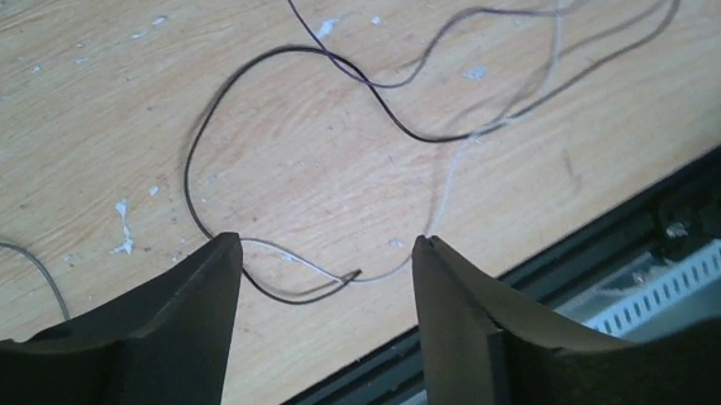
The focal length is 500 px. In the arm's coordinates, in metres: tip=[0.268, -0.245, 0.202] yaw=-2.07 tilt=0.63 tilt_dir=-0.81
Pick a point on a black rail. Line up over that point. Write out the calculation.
Black rail: at (552, 279)
Going straight down, the gripper lands at: (250, 137)
Error right in the picture ≈ 0.256 m
Error up in the picture ≈ -0.134 m
Picture right, in the arm's axes = (cos(yaw), sin(yaw)) = (cos(-2.07), sin(-2.07)) = (-0.479, -0.878)
Picture up, in the arm's axes = (-sin(yaw), cos(yaw)) = (0.878, -0.479)
Move = error right · picture right + error up · picture up = 0.256 · (-0.479, -0.878) + (-0.134) · (0.878, -0.479) = (-0.240, -0.161) m
New position = tip + move = (0.268, -0.245) + (-0.240, -0.161) = (0.028, -0.406) m
Distance to move = √((-0.240)² + (-0.161)²) = 0.289 m
Lined up to begin with (within 0.02 m)? 0.289 ≥ 0.02, so no
